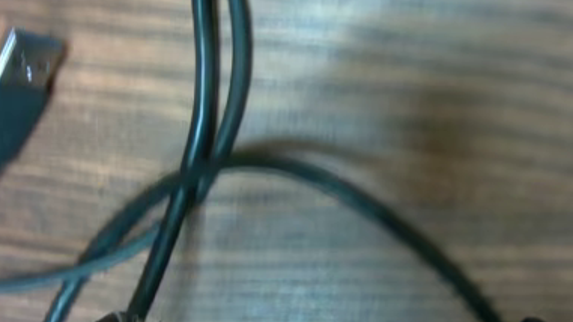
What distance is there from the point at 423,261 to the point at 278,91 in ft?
0.187

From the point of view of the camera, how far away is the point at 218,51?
0.124m

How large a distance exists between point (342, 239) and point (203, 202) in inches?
1.49

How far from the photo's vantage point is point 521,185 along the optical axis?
115 millimetres

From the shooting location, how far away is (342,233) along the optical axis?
0.414 feet

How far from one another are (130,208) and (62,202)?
20 mm

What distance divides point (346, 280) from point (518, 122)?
0.059 metres

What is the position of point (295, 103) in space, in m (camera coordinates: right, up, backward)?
(0.003, 0.014, -0.122)

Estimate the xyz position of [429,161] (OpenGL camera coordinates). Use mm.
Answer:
(36, 0, -118)

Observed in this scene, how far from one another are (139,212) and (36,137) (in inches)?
1.35

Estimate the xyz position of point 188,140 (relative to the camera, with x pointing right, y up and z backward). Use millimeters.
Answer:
(-25, 5, -128)

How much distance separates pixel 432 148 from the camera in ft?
0.385

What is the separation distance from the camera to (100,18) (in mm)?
128

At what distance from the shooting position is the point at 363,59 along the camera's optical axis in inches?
4.61

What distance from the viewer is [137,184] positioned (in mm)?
135

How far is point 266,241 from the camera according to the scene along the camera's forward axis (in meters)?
0.131

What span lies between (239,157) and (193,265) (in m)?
0.034

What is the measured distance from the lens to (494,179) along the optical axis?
0.380ft
